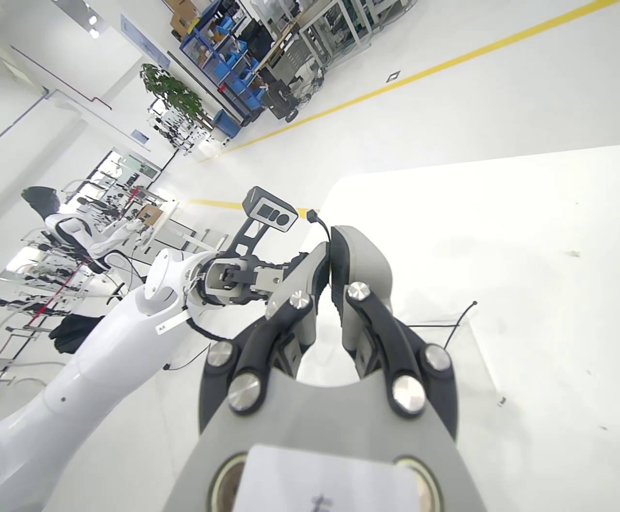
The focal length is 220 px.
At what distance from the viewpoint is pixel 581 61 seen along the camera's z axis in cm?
112.9

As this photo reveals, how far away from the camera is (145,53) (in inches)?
164.21

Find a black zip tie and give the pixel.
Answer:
(313,216)

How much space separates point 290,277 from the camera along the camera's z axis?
3.89 inches

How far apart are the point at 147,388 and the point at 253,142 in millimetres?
3816

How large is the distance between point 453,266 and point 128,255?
2967 millimetres

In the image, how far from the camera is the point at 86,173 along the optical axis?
4722mm

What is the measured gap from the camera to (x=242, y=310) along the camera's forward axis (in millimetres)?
1796

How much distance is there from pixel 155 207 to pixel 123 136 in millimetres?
4549

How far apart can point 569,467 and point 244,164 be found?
4.215m

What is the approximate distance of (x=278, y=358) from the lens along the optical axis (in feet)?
0.240

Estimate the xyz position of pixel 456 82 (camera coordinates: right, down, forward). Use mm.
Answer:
(965, -1186, 1634)

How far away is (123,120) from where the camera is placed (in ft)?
16.532

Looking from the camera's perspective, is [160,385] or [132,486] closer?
[132,486]

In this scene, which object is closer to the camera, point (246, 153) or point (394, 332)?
point (394, 332)

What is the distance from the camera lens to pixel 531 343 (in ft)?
0.869

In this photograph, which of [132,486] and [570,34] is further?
[132,486]

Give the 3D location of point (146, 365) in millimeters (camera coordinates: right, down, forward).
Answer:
(-244, 169, 288)
